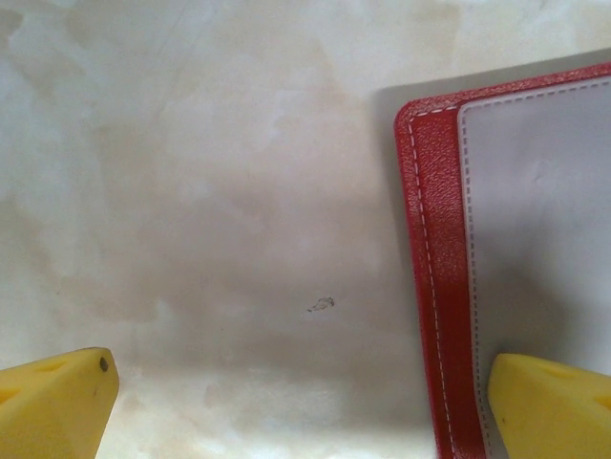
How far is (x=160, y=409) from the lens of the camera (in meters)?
0.108

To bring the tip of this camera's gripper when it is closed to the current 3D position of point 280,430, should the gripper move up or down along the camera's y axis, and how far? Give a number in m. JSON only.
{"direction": "down", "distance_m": 0.022}

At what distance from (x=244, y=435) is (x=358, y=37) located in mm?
109

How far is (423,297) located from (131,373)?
0.084 meters

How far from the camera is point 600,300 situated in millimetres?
89

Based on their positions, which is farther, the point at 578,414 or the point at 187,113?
the point at 187,113

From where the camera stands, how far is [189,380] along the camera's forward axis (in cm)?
10.6

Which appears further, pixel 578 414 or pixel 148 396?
pixel 148 396

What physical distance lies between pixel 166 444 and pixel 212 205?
0.073 metres

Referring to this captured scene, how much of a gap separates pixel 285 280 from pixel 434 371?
0.148 feet

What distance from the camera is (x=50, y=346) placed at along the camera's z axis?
0.358ft

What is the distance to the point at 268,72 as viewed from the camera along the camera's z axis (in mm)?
90

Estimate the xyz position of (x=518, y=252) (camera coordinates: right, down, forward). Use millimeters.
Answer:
(53, 5, 89)

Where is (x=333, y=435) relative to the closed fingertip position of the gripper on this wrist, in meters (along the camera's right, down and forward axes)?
(0.009, 0.022, 0.010)

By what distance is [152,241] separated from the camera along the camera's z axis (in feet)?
0.329

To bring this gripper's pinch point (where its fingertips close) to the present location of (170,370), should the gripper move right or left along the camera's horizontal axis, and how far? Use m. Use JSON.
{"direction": "left", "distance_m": 0.037}

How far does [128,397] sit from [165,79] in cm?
8.9

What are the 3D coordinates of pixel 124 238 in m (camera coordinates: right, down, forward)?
(-0.047, 0.002, 0.101)

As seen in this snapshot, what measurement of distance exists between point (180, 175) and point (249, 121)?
0.074 feet

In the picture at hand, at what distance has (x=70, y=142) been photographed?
98mm

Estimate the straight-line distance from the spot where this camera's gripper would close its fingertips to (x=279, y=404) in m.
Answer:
0.018

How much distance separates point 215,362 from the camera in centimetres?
10.4

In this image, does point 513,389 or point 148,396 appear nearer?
point 513,389

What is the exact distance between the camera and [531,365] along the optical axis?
0.268 ft

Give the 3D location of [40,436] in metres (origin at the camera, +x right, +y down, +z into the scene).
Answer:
(-0.047, 0.037, 0.068)
